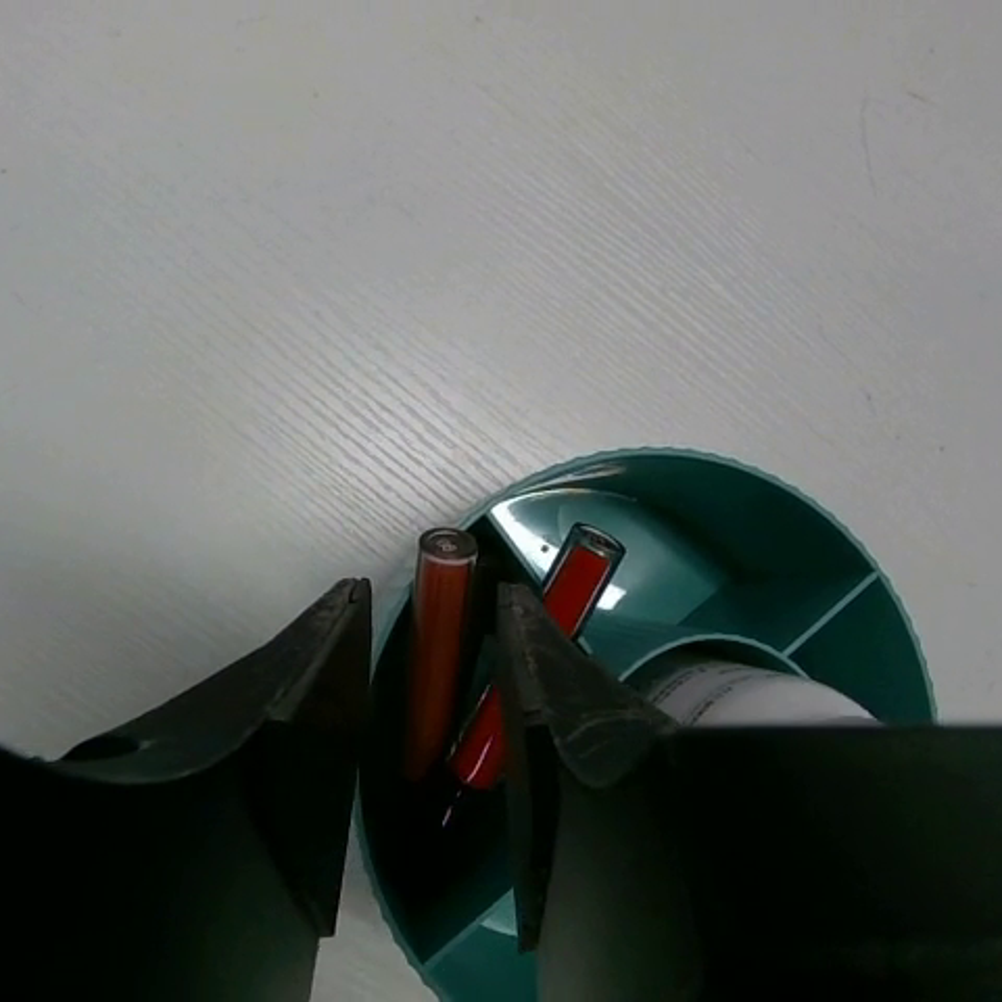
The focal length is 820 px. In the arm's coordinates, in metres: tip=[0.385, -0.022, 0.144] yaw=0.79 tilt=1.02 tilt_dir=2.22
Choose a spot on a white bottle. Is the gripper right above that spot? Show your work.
White bottle: pixel (758, 696)
Where the gripper would land: (404, 602)
Offset right in the picture: about 0.060 m
Offset up in the picture: about -0.018 m
Picture right, in the arm's axes = (cos(yaw), sin(yaw)) = (cos(0.79), sin(0.79)) = (0.704, 0.710)
Picture up, in the arm's axes = (-sin(yaw), cos(yaw)) = (-0.710, 0.704)
Move = offset right * picture right + offset up * picture up = 0.060 * (0.704, 0.710) + (-0.018) * (-0.710, 0.704) = (0.055, 0.030) m
Target = tip + move = (0.385, -0.022) + (0.055, 0.030) = (0.440, 0.008) m
Length of the move = sqrt(0.055^2 + 0.030^2) = 0.063 m
Lined up (within 0.02 m)? 0.063 >= 0.02, so no
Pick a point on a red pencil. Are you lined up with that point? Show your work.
Red pencil: pixel (437, 652)
Where the gripper would land: (404, 602)
Offset right in the picture: about 0.008 m
Offset up in the picture: about -0.011 m
Picture right, in the arm's axes = (cos(yaw), sin(yaw)) = (cos(0.79), sin(0.79)) = (0.704, 0.710)
Picture up, in the arm's axes = (-sin(yaw), cos(yaw)) = (-0.710, 0.704)
Move = offset right * picture right + offset up * picture up = 0.008 * (0.704, 0.710) + (-0.011) * (-0.710, 0.704) = (0.013, -0.002) m
Target = tip + move = (0.385, -0.022) + (0.013, -0.002) = (0.398, -0.024) m
Length of the move = sqrt(0.013^2 + (-0.002)^2) = 0.013 m
Lined up (within 0.02 m)? 0.013 < 0.02, so yes
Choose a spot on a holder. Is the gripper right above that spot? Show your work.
Holder: pixel (790, 547)
Where the gripper would land: (404, 602)
Offset right in the picture: about 0.111 m
Offset up in the picture: about 0.016 m
Picture right, in the arm's axes = (cos(yaw), sin(yaw)) = (cos(0.79), sin(0.79)) = (0.704, 0.710)
Picture up, in the arm's axes = (-sin(yaw), cos(yaw)) = (-0.710, 0.704)
Move = offset right * picture right + offset up * picture up = 0.111 * (0.704, 0.710) + 0.016 * (-0.710, 0.704) = (0.067, 0.090) m
Target = tip + move = (0.385, -0.022) + (0.067, 0.090) = (0.452, 0.068) m
Length of the move = sqrt(0.067^2 + 0.090^2) = 0.112 m
Lined up (within 0.02 m)? 0.112 >= 0.02, so no
